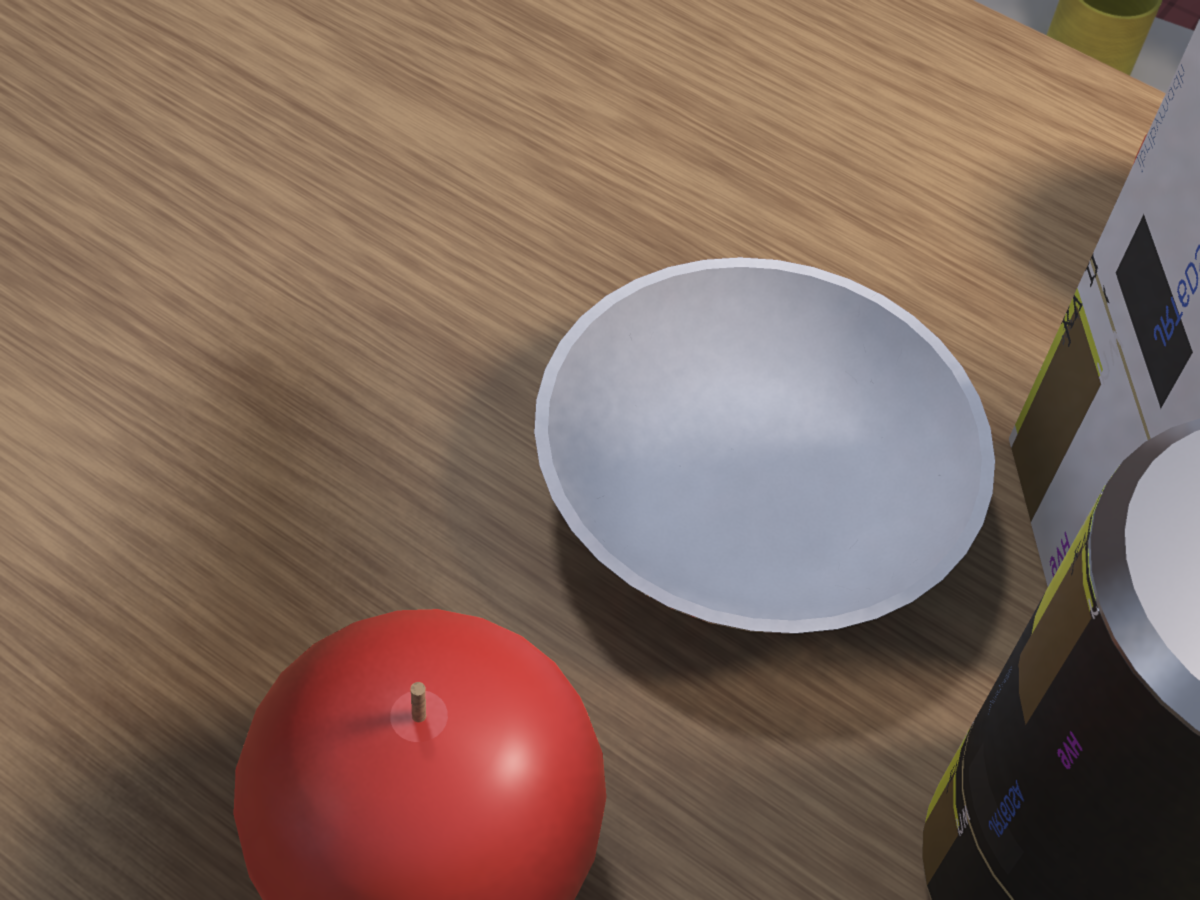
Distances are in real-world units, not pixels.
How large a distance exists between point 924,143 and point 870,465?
0.392 ft

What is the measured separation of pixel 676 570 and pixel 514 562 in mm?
37

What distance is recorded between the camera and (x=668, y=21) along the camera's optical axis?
49.9cm

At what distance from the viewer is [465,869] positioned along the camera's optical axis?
286 millimetres

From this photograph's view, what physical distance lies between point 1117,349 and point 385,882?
18.3cm

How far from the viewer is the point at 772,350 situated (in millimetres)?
416

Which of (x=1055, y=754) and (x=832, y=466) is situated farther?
(x=832, y=466)

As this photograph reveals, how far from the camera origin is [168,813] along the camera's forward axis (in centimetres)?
34.5

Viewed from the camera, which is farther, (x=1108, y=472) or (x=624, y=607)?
(x=624, y=607)

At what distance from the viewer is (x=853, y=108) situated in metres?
0.482

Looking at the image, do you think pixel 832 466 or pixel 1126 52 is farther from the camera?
pixel 1126 52

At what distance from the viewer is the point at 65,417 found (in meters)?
0.400

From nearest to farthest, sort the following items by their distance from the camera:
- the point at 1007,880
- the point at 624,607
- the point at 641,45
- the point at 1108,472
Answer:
1. the point at 1007,880
2. the point at 1108,472
3. the point at 624,607
4. the point at 641,45

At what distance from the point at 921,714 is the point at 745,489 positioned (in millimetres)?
67

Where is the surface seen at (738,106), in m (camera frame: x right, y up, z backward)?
(0.040, 0.098, -0.479)

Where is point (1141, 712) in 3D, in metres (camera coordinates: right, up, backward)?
(0.080, -0.039, -0.247)

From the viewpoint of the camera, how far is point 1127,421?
344mm

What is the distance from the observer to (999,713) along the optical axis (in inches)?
11.73

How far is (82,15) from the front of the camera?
0.482m

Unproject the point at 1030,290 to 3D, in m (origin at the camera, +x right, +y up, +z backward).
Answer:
(0.114, 0.042, -0.446)

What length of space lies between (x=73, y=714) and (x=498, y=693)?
0.111 m

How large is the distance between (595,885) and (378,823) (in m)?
0.073

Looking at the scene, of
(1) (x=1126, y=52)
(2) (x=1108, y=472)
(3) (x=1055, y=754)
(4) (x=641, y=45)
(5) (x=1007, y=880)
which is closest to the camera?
(3) (x=1055, y=754)
